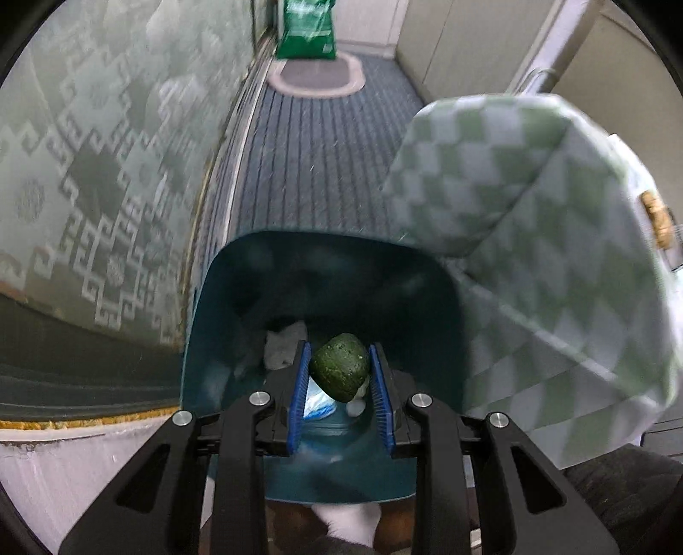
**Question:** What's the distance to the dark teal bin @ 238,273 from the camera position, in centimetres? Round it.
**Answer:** About 24 cm.

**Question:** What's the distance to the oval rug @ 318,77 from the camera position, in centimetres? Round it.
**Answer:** About 78 cm.

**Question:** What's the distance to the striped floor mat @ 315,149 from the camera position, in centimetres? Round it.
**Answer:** About 63 cm.

